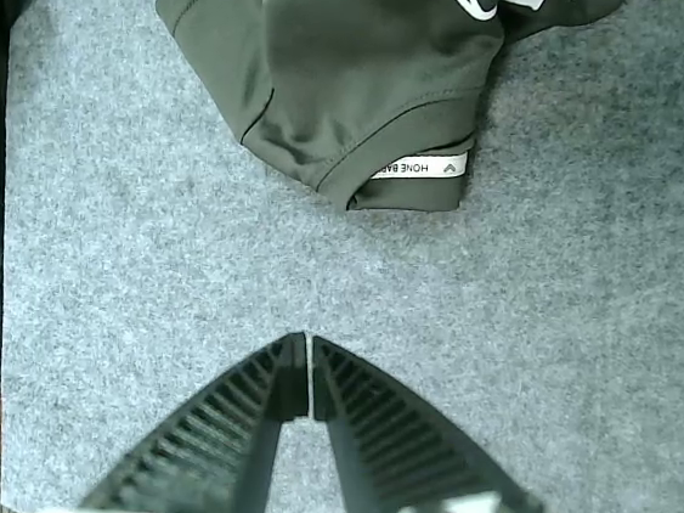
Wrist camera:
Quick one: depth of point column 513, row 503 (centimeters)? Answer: ~7.8 centimeters.
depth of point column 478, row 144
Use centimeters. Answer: ~26.8 centimeters.
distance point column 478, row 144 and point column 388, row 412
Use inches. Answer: ~7.6 inches.
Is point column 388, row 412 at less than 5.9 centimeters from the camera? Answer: No.
